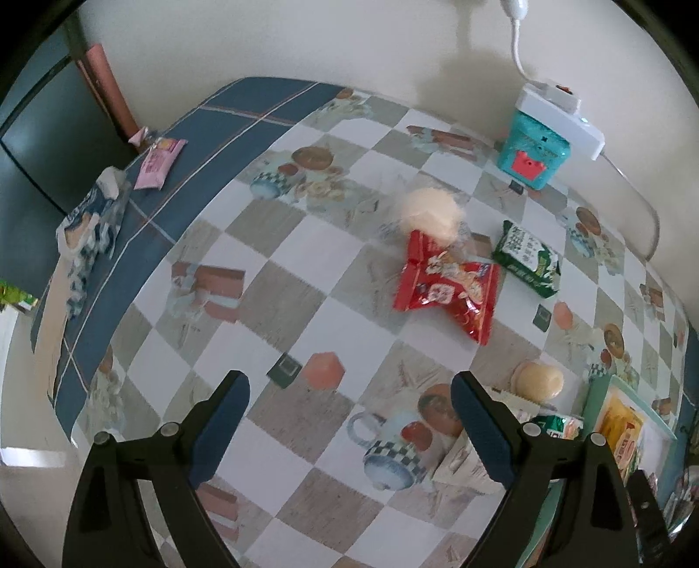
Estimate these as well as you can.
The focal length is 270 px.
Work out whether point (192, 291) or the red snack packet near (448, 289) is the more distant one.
point (192, 291)
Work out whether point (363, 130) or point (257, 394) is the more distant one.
point (363, 130)
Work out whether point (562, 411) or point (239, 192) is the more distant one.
point (239, 192)
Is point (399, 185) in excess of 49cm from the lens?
nope
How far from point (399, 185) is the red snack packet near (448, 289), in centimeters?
about 14.4cm
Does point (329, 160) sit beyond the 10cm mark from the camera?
yep
